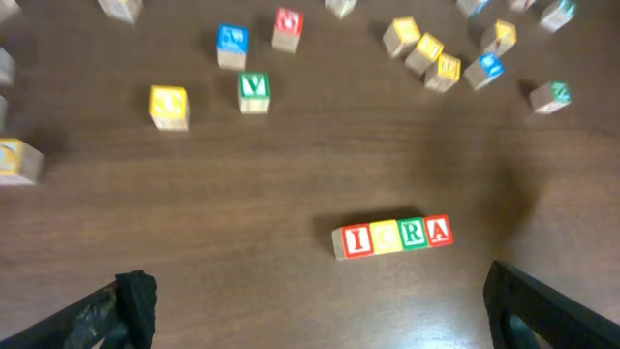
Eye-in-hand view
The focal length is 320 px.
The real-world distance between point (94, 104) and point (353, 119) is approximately 27.5 centimeters.
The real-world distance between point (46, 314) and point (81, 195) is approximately 10.0 centimeters.
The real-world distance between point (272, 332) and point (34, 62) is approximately 35.7 centimeters.
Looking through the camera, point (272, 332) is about 28.8 centimeters away.
